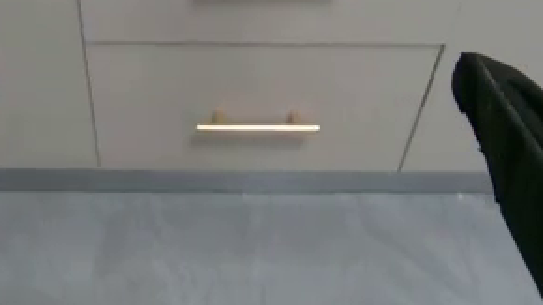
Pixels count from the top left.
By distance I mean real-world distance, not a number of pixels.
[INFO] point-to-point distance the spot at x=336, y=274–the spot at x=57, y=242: 370 millimetres
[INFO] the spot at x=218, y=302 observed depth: 801 millimetres
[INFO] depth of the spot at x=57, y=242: 800 millimetres
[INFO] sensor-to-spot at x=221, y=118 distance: 776 millimetres
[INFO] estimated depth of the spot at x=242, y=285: 818 millimetres
